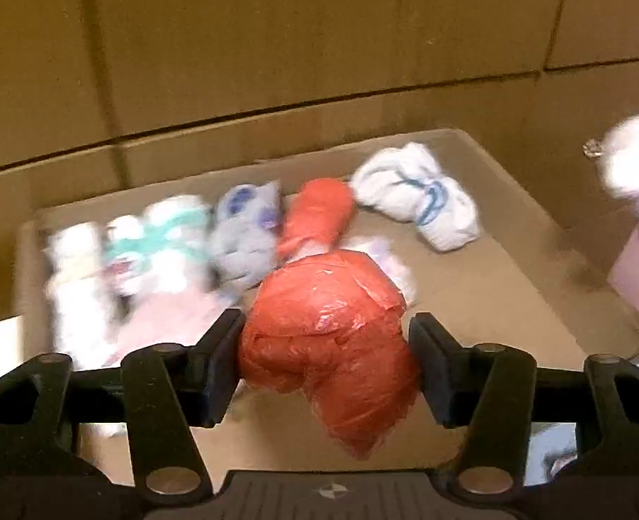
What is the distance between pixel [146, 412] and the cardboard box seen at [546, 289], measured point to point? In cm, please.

29.2 centimetres

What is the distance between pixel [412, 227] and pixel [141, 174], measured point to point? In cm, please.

18.4 centimetres

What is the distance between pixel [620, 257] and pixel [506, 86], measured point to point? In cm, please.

45.2 centimetres

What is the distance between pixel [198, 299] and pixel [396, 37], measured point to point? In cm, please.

20.5 centimetres

